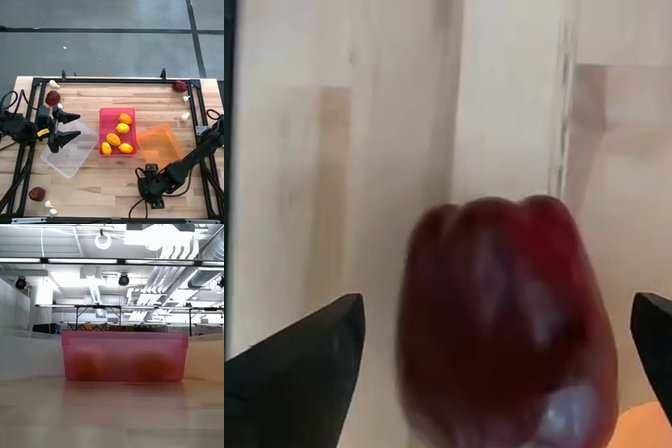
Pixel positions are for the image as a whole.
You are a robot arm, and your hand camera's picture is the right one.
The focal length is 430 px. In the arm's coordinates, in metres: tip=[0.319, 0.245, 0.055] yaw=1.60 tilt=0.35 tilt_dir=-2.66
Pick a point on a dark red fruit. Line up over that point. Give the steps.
Dark red fruit: pixel (507, 329)
Spot straight below the gripper: (508, 312)
Offset right in the image ≈ 0.001 m
Offset up in the image ≈ -0.004 m
Image right, in the arm's axes = (cos(yaw), sin(yaw)) = (cos(1.60), sin(1.60)) = (-0.029, 1.000)
Image up, in the arm's axes = (-sin(yaw), cos(yaw)) = (-1.000, -0.029)
Move = offset right * image right + offset up * image up = 0.001 * (-0.029, 1.000) + (-0.004) * (-1.000, -0.029) = (0.004, 0.001) m
Target = tip + move = (0.319, 0.245) + (0.004, 0.001) = (0.323, 0.246) m
Length of the move = sqrt(0.004^2 + 0.001^2) = 0.004 m
Lined up before moving (within 0.02 m)? 0.004 < 0.02, so yes
